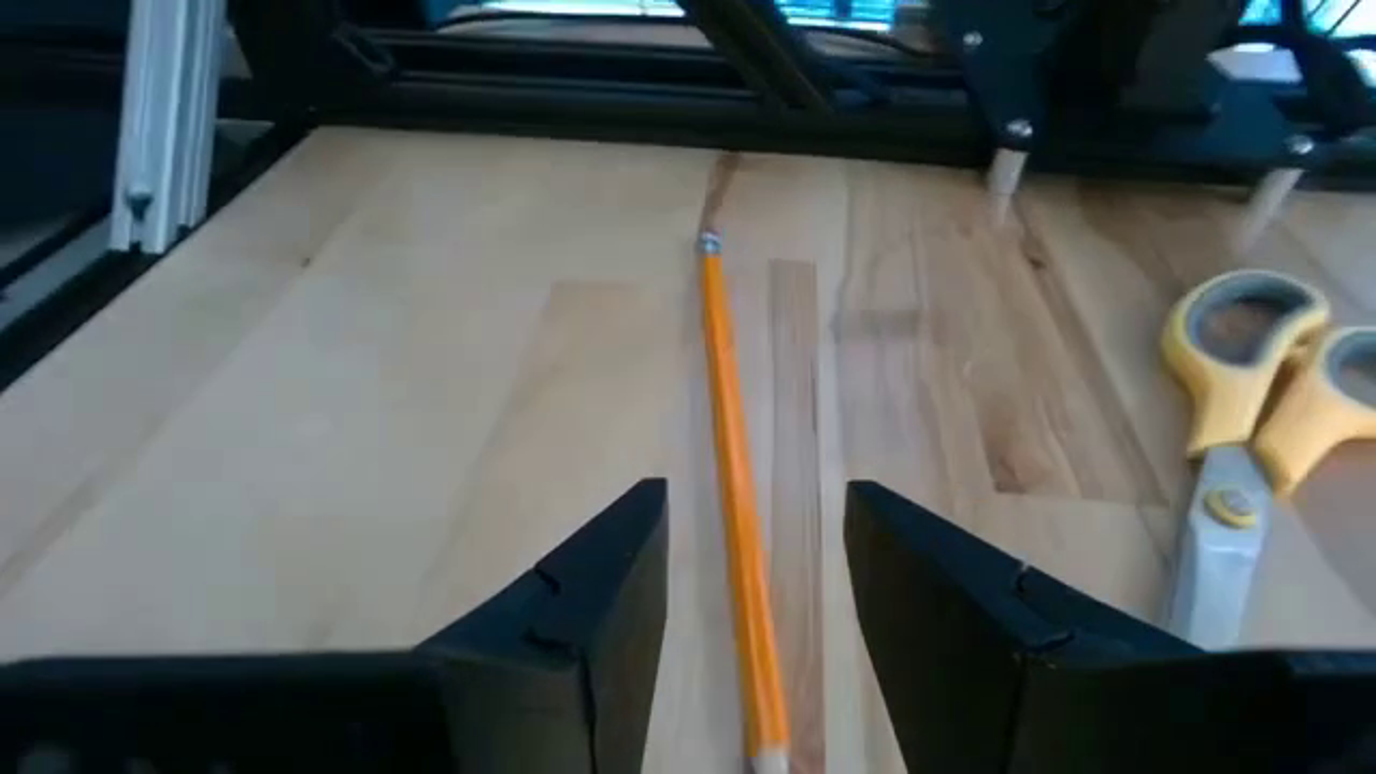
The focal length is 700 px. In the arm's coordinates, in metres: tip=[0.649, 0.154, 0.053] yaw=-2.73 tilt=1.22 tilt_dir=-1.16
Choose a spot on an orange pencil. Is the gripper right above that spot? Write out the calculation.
Orange pencil: pixel (734, 484)
Going straight down, the gripper lands at: (750, 657)
Offset right in the image ≈ -0.002 m
Offset up in the image ≈ 0.042 m
Image right, in the arm's axes = (cos(yaw), sin(yaw)) = (cos(-2.73), sin(-2.73)) = (-0.916, -0.400)
Image up, in the arm's axes = (-sin(yaw), cos(yaw)) = (0.400, -0.916)
Move = offset right · image right + offset up · image up = -0.002 · (-0.916, -0.400) + 0.042 · (0.400, -0.916) = (0.019, -0.038) m
New position = tip + move = (0.649, 0.154) + (0.019, -0.038) = (0.668, 0.116) m
Length of the move = √(0.019² + (-0.038)²) = 0.042 m
Lined up (within 0.02 m)? 0.042 ≥ 0.02, so no
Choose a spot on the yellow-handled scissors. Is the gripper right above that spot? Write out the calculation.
Yellow-handled scissors: pixel (1233, 403)
Going straight down, the gripper lands at: (750, 657)
Offset right in the image ≈ 0.134 m
Offset up in the image ≈ 0.069 m
Image right, in the arm's axes = (cos(yaw), sin(yaw)) = (cos(-2.73), sin(-2.73)) = (-0.916, -0.400)
Image up, in the arm's axes = (-sin(yaw), cos(yaw)) = (0.400, -0.916)
Move = offset right · image right + offset up · image up = 0.134 · (-0.916, -0.400) + 0.069 · (0.400, -0.916) = (-0.095, -0.117) m
New position = tip + move = (0.649, 0.154) + (-0.095, -0.117) = (0.554, 0.037) m
Length of the move = √((-0.095)² + (-0.117)²) = 0.151 m
Lined up (within 0.02 m)? 0.151 ≥ 0.02, so no
